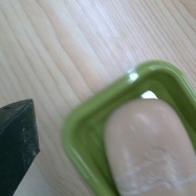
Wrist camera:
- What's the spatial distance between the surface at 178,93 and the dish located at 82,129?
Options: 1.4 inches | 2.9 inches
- 2.9 inches
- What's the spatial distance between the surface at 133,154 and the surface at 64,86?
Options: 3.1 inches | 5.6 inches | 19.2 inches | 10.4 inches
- 3.1 inches
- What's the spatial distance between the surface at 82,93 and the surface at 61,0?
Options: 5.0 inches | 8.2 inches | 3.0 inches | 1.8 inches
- 3.0 inches
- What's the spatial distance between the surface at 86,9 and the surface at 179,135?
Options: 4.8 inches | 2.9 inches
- 4.8 inches
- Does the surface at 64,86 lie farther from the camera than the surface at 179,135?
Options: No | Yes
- Yes
